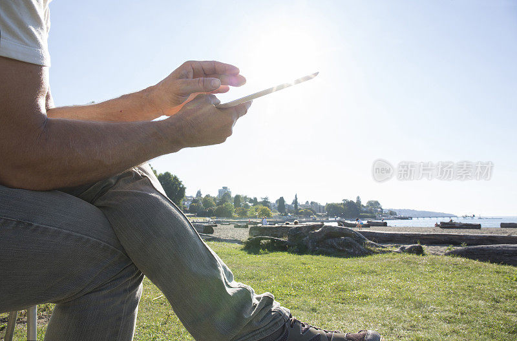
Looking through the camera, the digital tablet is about 635 millimetres away.
